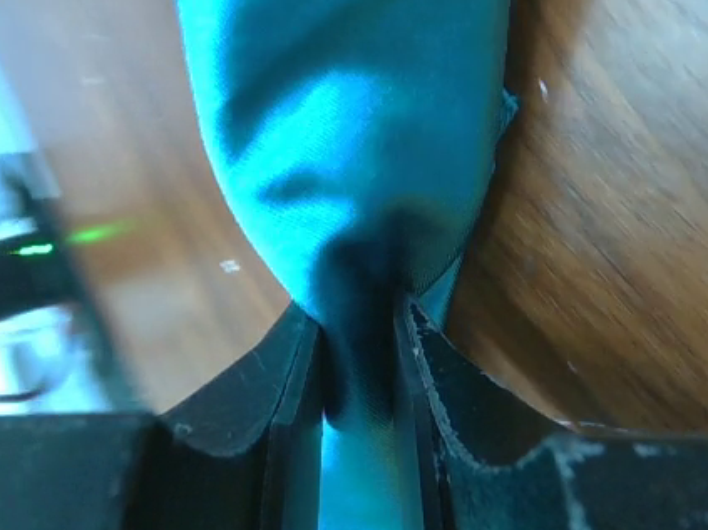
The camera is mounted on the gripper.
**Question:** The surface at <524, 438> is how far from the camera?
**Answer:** 7.2 centimeters

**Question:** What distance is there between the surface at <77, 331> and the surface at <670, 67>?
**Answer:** 54.6 centimeters

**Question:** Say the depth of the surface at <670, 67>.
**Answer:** 9.4 centimeters

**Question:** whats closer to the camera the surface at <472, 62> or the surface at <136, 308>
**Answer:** the surface at <472, 62>

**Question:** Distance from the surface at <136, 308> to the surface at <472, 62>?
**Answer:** 33.8 centimeters

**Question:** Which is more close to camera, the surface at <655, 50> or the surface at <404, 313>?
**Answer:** the surface at <655, 50>

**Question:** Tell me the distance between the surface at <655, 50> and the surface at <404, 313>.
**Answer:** 6.1 centimeters

